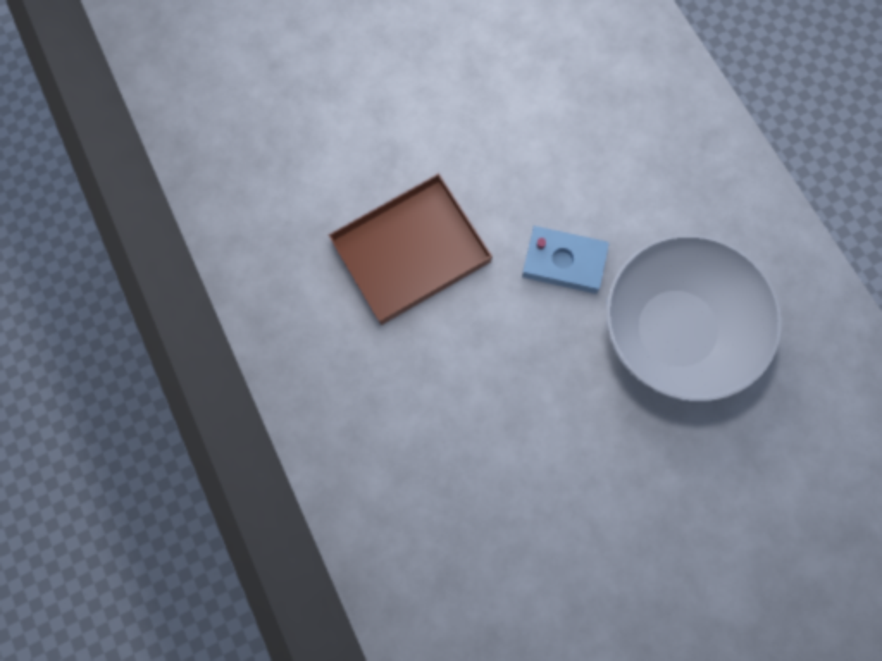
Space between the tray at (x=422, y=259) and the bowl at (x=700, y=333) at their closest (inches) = 7.5
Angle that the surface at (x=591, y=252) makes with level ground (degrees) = 0
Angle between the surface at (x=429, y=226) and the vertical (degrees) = 90
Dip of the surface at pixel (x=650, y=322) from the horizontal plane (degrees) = 0
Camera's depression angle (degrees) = 76
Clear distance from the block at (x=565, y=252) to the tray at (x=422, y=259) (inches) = 2.1
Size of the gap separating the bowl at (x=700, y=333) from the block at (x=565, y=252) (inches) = 1.2
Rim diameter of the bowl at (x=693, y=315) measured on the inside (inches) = 9.5
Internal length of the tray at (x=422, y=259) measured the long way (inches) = 8.0
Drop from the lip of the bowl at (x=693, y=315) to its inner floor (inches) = 3.1
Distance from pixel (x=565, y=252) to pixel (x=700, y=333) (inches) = 9.6
